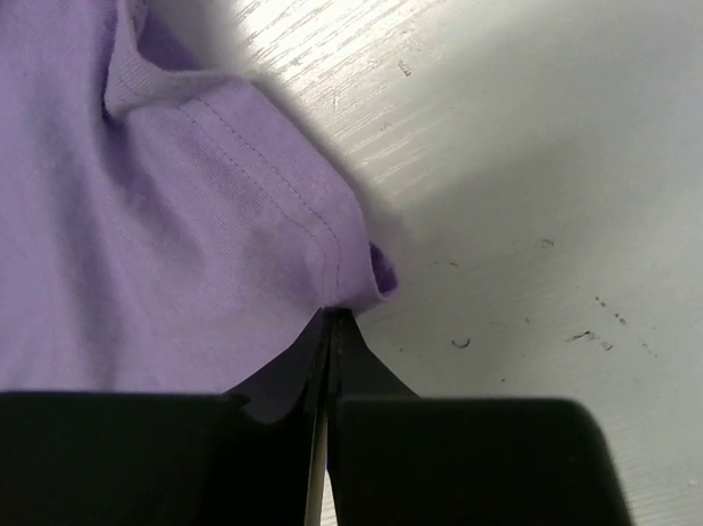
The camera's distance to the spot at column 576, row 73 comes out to 115 millimetres.
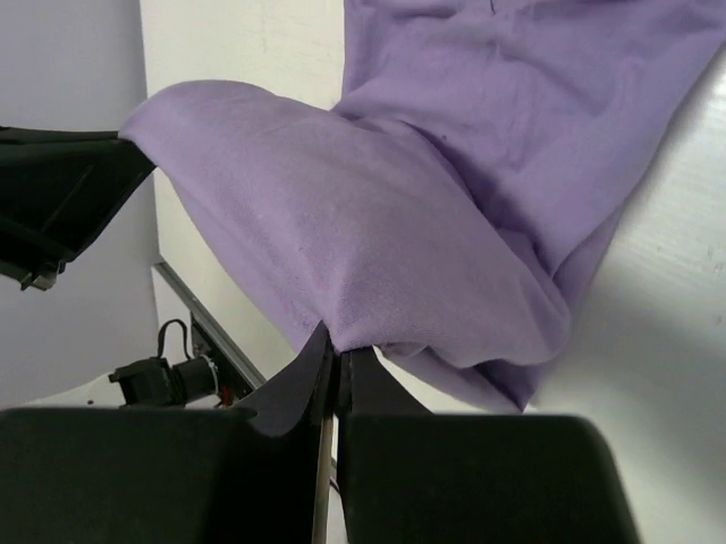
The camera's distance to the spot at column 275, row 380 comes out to 91 millimetres.
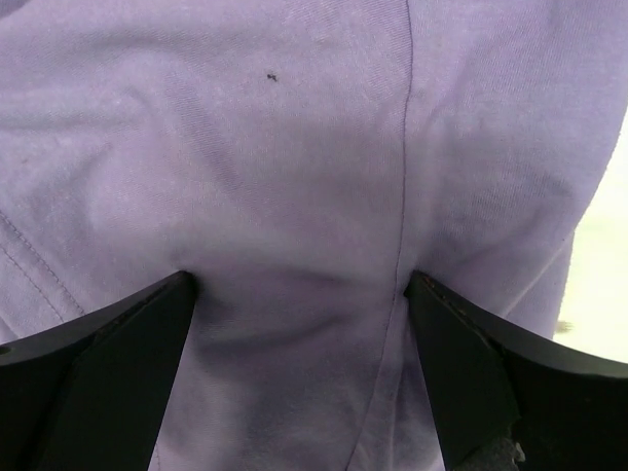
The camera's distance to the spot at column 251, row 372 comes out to 150 millimetres.
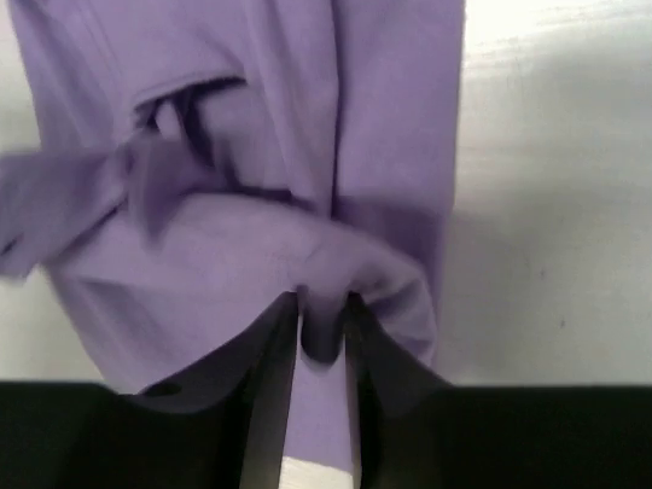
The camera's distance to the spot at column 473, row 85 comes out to 167 millimetres.
